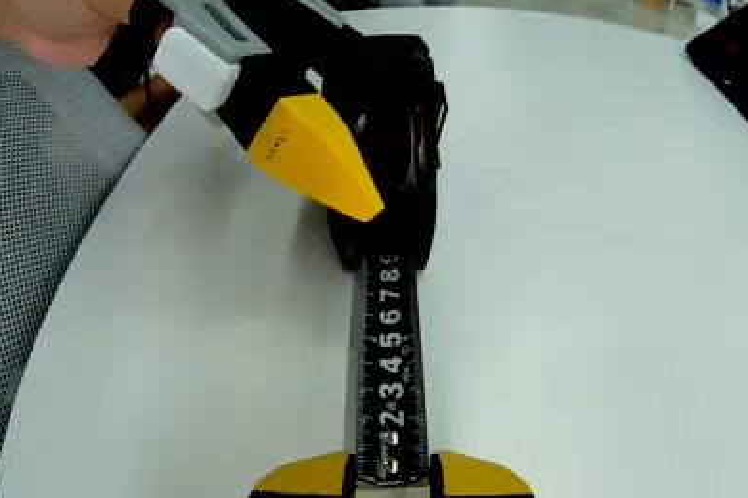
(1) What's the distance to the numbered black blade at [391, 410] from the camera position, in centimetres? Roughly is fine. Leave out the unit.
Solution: 12
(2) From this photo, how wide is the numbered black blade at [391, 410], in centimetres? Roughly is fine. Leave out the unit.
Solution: 2
